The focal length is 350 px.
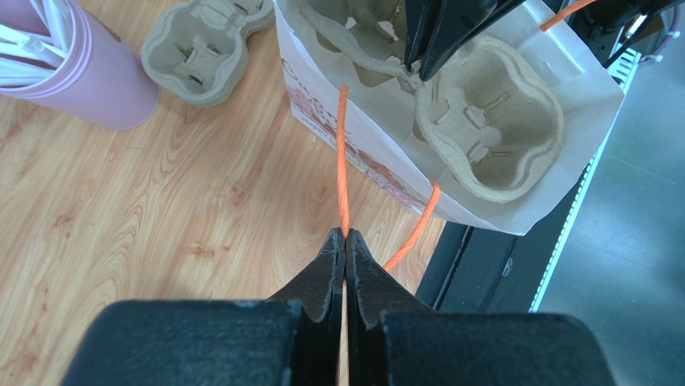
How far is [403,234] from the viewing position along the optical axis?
0.477 m

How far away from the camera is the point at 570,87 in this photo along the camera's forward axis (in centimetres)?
24.6

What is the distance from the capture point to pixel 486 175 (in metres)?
0.252

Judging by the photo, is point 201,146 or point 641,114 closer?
point 201,146

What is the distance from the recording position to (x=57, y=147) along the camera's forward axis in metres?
0.449

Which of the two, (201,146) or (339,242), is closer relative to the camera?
(339,242)

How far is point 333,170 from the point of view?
472 millimetres

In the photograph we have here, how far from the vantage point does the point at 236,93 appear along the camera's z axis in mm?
465

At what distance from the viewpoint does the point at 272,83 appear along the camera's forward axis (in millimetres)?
469

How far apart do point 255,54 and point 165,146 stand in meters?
0.171

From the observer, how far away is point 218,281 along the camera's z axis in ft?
1.508

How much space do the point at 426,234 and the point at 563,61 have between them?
0.282 metres

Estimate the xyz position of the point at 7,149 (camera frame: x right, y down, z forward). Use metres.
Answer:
(-0.440, -0.061, 0.445)

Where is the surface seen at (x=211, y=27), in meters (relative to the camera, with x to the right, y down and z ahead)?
(-0.160, -0.197, 0.404)

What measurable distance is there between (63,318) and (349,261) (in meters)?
0.520

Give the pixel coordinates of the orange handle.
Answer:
(343, 161)

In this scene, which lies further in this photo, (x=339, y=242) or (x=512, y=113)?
(x=512, y=113)

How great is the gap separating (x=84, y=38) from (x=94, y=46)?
1.3 cm
